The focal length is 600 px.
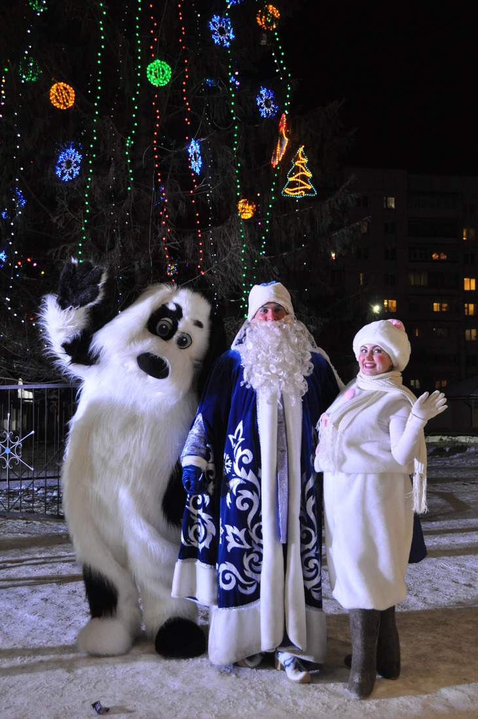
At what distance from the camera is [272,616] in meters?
2.76

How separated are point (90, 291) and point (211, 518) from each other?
1448mm

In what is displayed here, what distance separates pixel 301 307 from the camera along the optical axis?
30.0 feet

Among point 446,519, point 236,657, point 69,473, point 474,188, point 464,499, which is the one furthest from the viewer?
point 474,188

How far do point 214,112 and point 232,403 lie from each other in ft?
20.1

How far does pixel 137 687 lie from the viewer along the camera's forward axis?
270 cm

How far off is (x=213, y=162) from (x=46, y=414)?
396cm

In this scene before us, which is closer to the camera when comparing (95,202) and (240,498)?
(240,498)

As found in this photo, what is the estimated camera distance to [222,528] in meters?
2.93

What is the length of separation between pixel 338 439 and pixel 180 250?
5.58 m

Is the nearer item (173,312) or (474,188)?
(173,312)

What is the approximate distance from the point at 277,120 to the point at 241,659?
7480 mm

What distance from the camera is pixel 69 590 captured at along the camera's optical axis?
4309 millimetres

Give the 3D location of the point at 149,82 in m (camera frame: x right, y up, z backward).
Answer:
(-1.06, 3.30, -7.07)

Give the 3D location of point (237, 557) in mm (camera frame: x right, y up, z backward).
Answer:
(-8, -956, -2881)

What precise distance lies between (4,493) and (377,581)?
7.91m

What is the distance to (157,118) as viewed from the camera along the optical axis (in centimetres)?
702

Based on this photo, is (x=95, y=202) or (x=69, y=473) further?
(x=95, y=202)

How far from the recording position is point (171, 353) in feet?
10.7

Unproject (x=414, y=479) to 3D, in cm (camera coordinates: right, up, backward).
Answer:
(76, -52, -259)

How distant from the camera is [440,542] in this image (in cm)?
581

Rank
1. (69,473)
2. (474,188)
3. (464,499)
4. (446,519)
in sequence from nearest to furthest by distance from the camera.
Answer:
(69,473)
(446,519)
(464,499)
(474,188)

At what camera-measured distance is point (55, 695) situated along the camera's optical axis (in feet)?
8.66
